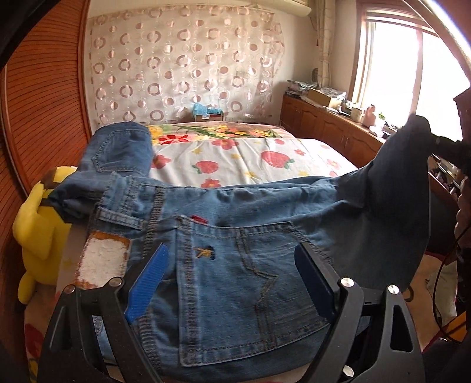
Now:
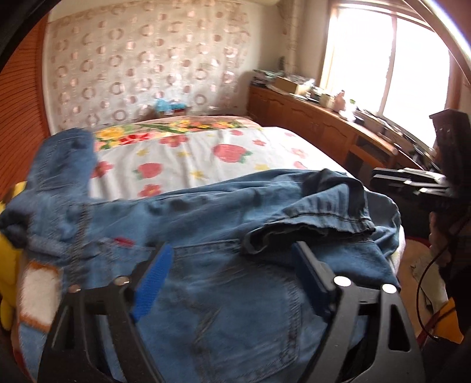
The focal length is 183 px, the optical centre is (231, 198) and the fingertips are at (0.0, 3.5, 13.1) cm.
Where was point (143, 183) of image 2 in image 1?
[203, 177]
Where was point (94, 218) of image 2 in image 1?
[168, 199]
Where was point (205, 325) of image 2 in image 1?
[266, 289]
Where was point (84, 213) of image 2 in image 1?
[160, 194]
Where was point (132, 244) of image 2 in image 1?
[205, 222]
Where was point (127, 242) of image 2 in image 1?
[201, 221]
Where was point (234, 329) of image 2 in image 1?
[289, 292]
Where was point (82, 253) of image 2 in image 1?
[157, 226]
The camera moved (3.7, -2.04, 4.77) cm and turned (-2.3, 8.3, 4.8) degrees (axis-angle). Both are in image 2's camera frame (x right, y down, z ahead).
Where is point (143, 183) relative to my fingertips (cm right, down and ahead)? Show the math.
In image 1: (203, 177)
Lens distortion: too large to triangulate
Estimated depth ≈ 25.6 cm
Right of the camera ≈ -13.4 cm
Down from the camera ≈ -2.3 cm
Offset = (right, down, depth) - fingertips = (-13.4, -2.3, 25.6) - (0.0, 3.5, 13.1) = (-13.4, -5.8, 12.5) cm
Between the fingers? no
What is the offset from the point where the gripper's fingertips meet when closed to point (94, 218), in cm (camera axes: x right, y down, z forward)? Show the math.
In image 1: (168, 199)
Lens distortion: too large to triangulate
Estimated depth ≈ 14.5 cm
Right of the camera ≈ -13.7 cm
Down from the camera ≈ 2.0 cm
Offset = (right, down, depth) - fingertips = (-13.7, 2.0, 14.5) - (0.0, 3.5, 13.1) = (-13.7, -1.5, 1.4) cm
Between the fingers? no
